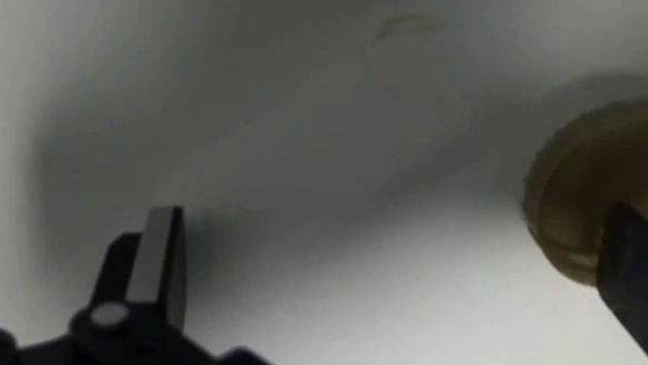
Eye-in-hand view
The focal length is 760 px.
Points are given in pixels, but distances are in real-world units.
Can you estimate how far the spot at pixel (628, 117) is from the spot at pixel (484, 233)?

Straight line: 3.8 cm.

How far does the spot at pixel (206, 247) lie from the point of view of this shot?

Around 15.9 cm.

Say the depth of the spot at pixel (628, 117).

16.4 cm.

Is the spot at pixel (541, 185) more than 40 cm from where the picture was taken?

no

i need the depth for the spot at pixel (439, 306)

Its depth is about 17.2 cm.

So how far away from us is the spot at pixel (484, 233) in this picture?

Depth: 16.9 cm.

